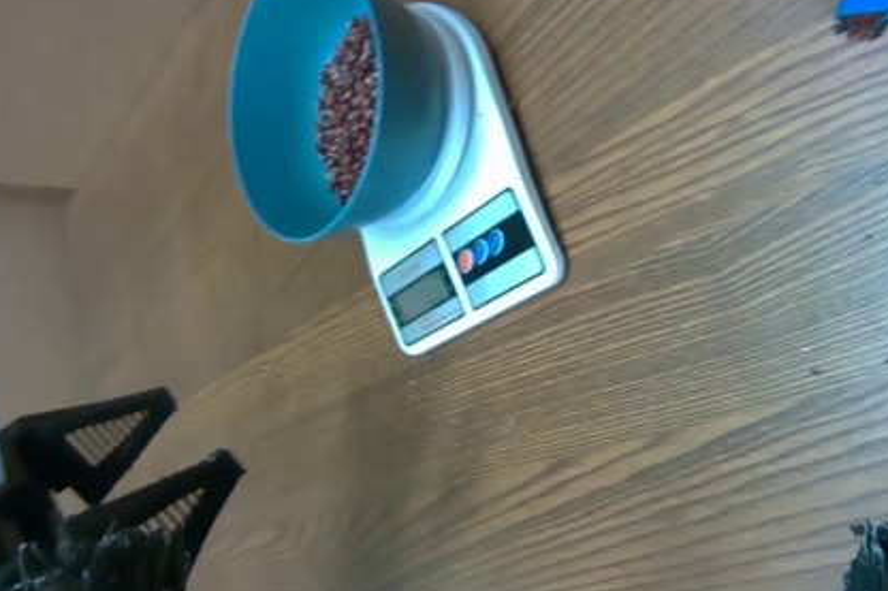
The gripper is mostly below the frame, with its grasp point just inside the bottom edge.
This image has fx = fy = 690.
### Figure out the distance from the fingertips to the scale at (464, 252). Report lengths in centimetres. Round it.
36

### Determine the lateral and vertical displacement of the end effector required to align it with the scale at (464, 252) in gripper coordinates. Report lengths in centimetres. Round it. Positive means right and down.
[-4, 8]

